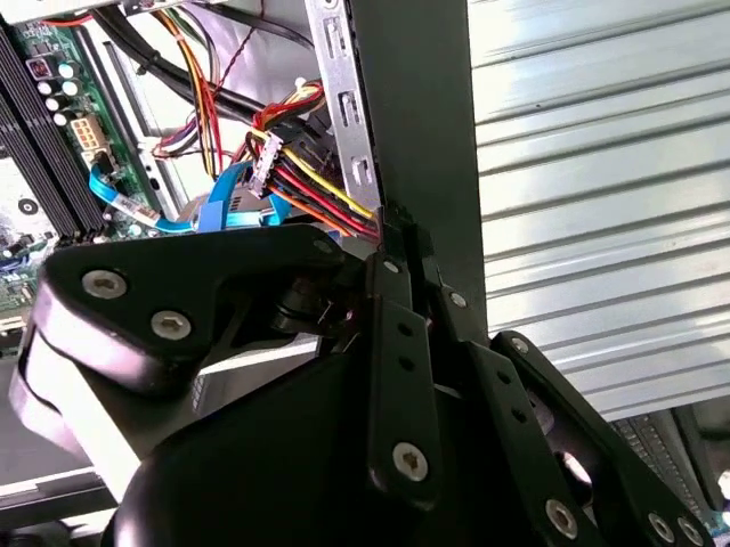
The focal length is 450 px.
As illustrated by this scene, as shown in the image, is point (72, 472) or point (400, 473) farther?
point (72, 472)

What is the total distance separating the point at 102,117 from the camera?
28.8 cm

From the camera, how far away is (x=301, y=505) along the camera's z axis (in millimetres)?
59

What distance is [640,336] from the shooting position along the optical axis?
1.516ft

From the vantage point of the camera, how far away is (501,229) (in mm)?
383

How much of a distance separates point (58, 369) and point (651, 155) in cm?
41.8

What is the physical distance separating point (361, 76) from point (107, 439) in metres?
0.128

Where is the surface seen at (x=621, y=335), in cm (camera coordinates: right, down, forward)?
(26.4, 6.6, 45.9)

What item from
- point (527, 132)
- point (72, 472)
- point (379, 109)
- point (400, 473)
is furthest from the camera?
point (527, 132)

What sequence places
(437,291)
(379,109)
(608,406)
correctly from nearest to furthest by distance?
(437,291) < (379,109) < (608,406)

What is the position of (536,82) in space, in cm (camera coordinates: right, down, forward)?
(12.5, -13.6, 32.3)

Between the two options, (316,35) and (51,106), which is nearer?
(316,35)

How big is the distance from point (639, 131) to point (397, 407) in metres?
0.371

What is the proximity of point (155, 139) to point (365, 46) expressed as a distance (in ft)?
0.683

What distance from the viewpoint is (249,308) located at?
10.0 centimetres

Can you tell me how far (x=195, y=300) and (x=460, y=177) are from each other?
11.7cm

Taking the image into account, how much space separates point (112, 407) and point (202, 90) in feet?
0.700

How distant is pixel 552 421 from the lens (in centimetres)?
10.6

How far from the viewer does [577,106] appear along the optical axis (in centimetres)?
33.4

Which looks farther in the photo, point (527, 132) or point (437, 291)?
point (527, 132)

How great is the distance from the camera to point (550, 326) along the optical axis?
0.443m

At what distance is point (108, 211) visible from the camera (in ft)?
1.020

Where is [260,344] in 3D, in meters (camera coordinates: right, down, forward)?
(-0.024, 0.017, 0.106)
